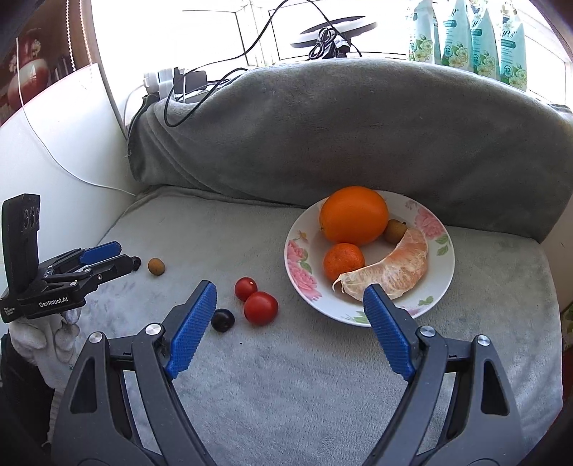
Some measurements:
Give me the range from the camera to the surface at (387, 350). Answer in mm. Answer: Around 74 mm.
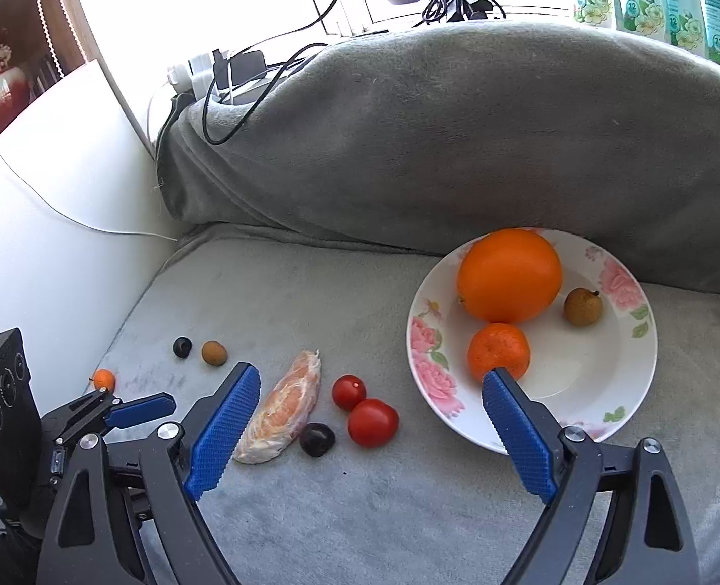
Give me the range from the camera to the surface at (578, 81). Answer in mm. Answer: Around 111 mm.
